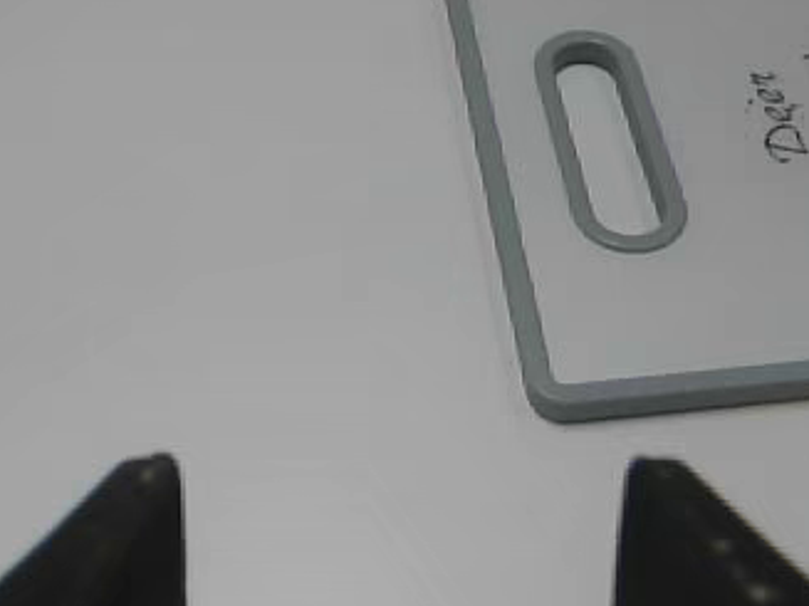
Input: does the grey handle fall within 20 cm of gripper tips
(a) No (b) Yes
Output: a
